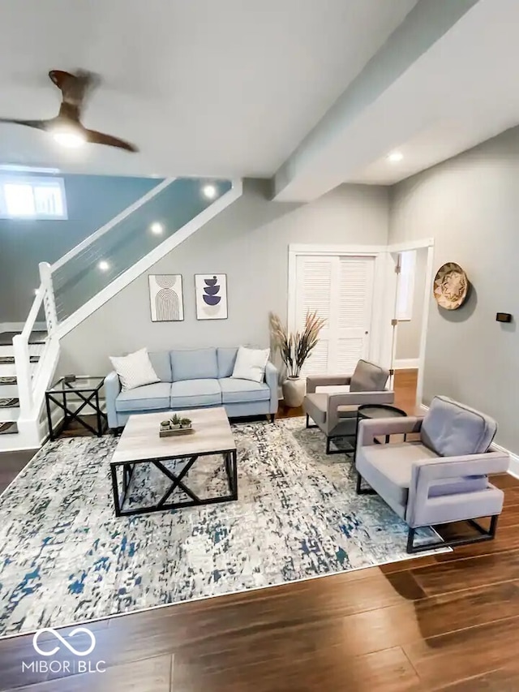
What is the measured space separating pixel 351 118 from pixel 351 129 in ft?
0.31

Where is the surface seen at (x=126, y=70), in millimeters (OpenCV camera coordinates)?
(-821, -1707, 2207)

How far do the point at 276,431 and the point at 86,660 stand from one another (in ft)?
8.92

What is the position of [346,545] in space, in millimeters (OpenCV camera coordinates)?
(580, 1328, 2373)

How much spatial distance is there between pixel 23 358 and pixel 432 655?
417 cm

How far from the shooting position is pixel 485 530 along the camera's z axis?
2502mm

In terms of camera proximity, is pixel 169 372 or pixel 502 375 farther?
pixel 169 372

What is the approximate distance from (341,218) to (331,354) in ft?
6.57

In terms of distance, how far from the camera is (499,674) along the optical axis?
1621 millimetres

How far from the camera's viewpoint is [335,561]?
223 cm

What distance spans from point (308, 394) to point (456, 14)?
328 centimetres

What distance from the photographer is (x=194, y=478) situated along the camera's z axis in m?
3.19

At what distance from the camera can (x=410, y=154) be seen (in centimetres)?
387

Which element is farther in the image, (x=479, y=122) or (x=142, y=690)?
(x=479, y=122)

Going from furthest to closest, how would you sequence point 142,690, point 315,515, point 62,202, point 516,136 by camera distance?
point 62,202
point 516,136
point 315,515
point 142,690

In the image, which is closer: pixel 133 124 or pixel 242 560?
pixel 242 560

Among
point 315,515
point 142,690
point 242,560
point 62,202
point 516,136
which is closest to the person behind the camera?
point 142,690

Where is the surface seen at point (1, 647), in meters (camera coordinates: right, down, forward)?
(-1.26, 1.47, 1.74)

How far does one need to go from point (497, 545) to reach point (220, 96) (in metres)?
3.62

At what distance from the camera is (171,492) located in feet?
9.18

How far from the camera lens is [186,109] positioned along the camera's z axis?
8.98 feet

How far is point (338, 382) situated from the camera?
4.18 m

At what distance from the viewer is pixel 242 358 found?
15.3 feet
